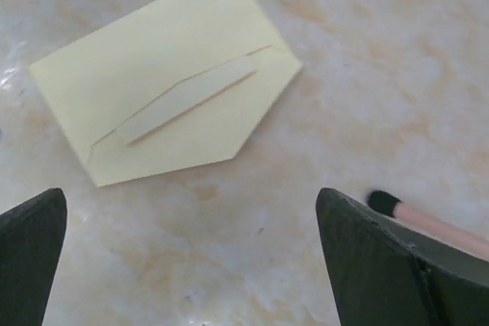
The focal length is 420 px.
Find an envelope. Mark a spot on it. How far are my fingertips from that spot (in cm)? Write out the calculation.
Where the fingertips would meet: pixel (191, 196), depth ≈ 14.9 cm
Envelope: pixel (161, 88), depth ≈ 37.9 cm
Ahead = object depth - fingertip depth = 37.9 - 14.9 = 23.0 cm
Right of the fingertips ≈ -3.3 cm
Down from the fingertips ≈ -6.6 cm
Total distance = sqrt(ahead^2 + right^2 + down^2) = sqrt(23.0^2 + (-3.3)^2 + (-6.6)^2) = 24.2 cm
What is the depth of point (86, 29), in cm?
38.5
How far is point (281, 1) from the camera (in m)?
0.413
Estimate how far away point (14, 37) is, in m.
0.377
